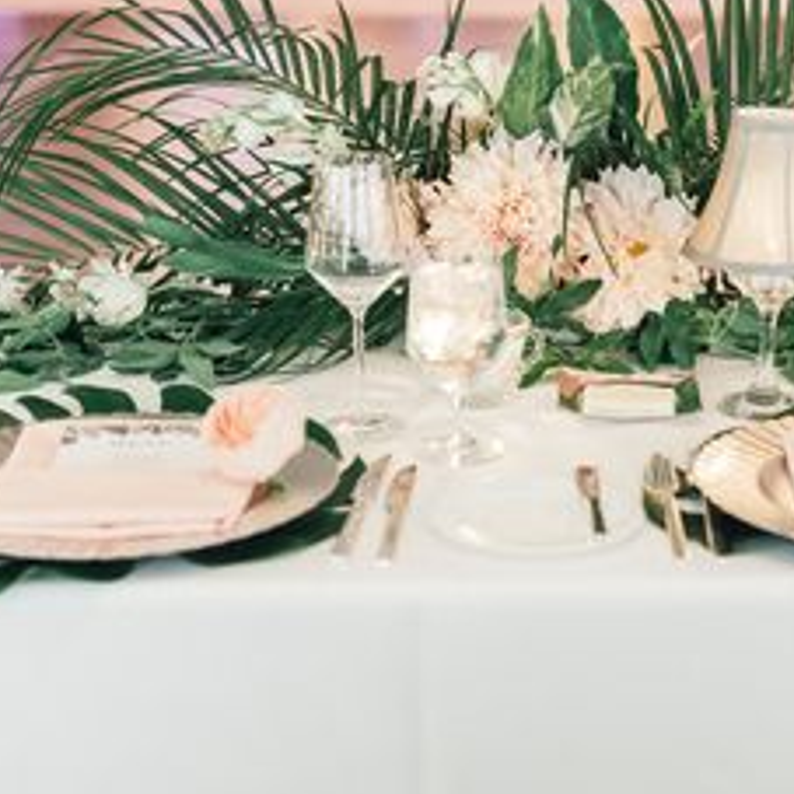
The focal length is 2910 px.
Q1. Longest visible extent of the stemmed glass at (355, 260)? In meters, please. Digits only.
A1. 0.22

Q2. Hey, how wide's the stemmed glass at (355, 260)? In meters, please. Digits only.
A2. 0.08

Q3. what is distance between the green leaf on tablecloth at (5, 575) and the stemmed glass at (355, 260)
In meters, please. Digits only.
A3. 0.42

